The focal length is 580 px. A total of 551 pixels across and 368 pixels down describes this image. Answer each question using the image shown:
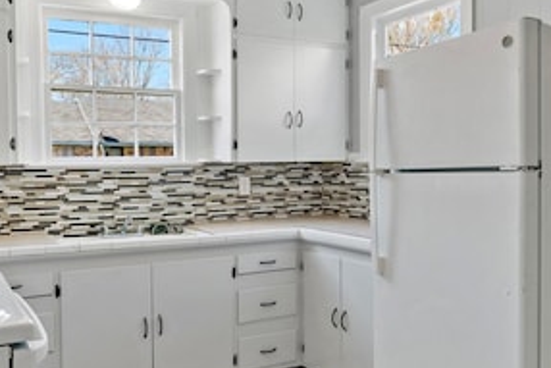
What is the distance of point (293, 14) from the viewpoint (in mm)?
3662

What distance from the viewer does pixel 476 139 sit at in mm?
1957

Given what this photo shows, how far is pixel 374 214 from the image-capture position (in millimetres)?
2391

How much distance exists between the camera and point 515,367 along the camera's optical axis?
1848mm

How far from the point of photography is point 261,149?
11.8 ft

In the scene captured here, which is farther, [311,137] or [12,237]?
[311,137]

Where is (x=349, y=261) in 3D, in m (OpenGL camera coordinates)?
(0.37, -0.39, -2.94)

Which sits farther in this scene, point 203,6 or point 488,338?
point 203,6

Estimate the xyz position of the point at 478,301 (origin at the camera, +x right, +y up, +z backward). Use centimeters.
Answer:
(67, -39, -196)

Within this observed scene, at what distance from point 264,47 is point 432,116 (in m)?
1.70

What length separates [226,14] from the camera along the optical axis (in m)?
3.45

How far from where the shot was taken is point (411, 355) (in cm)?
224

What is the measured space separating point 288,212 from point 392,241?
1.77 meters

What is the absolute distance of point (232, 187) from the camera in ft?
12.5

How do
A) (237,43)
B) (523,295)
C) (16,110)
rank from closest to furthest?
(523,295), (16,110), (237,43)

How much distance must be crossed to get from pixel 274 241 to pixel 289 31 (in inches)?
53.5

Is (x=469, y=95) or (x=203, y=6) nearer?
(x=469, y=95)

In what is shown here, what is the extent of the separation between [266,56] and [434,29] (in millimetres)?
994

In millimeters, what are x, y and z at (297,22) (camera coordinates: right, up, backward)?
(133, 1029, -3682)

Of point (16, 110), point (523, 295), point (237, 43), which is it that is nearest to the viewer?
point (523, 295)

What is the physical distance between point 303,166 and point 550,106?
91.5 inches

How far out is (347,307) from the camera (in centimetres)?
296

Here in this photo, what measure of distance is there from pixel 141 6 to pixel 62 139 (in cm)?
93
